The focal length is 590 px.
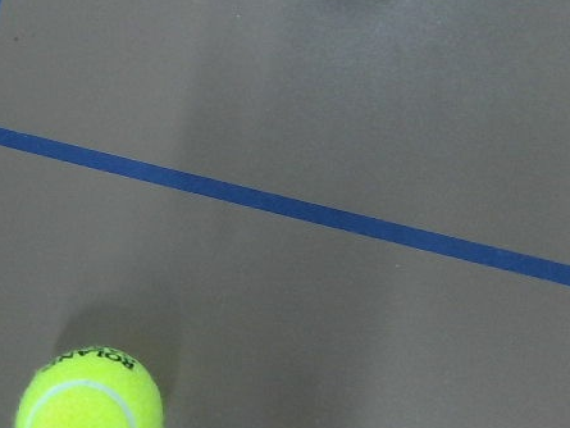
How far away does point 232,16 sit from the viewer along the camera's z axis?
1.066 ft

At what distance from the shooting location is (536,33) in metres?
0.317

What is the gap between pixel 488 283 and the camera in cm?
31.4

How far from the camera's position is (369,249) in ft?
1.041

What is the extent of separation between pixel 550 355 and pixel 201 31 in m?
0.251

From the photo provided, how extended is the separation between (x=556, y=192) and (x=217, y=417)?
21.3 cm

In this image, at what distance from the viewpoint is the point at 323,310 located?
318 millimetres

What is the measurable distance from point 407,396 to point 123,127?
0.691ft

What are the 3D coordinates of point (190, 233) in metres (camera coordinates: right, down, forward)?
(-0.052, 0.011, 0.322)

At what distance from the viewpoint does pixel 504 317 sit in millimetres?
313

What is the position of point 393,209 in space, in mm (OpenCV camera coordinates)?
(57, -2, 317)

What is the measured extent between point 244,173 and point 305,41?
0.080 meters

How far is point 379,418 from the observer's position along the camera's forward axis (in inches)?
12.40

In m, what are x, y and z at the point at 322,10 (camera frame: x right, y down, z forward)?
(0.020, -0.111, 0.323)

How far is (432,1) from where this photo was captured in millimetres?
320

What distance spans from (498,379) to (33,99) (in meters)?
0.295

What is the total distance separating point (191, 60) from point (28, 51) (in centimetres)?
9.6

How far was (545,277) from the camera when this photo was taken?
0.313 m
